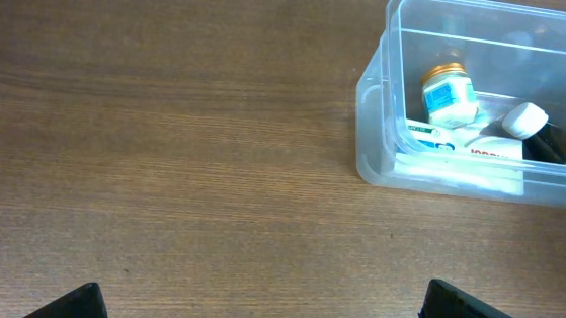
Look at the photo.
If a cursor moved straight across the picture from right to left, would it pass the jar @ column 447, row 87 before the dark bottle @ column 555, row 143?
no
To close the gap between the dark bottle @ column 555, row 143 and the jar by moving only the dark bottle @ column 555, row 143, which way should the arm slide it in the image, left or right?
left
